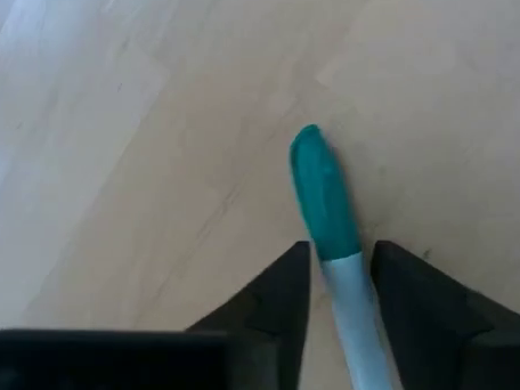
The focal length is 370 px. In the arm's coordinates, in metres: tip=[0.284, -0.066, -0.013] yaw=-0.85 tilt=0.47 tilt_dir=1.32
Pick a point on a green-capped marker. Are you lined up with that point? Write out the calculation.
Green-capped marker: at (324, 205)
Going straight down, the gripper lands at: (332, 256)
Gap right in the image ≈ 0.000 m
Gap up in the image ≈ 0.015 m
Image right, in the arm's axes = (cos(yaw), sin(yaw)) = (cos(-0.85), sin(-0.85)) = (0.660, -0.751)
Image up, in the arm's axes = (-sin(yaw), cos(yaw)) = (0.751, 0.660)
Move = gap right × image right + gap up × image up = 0.000 × (0.660, -0.751) + 0.015 × (0.751, 0.660) = (0.011, 0.010) m
Target = tip + move = (0.284, -0.066) + (0.011, 0.010) = (0.295, -0.056) m
Length of the move = √(0.011² + 0.010²) = 0.015 m
Lined up (within 0.02 m)? 0.015 < 0.02, so yes
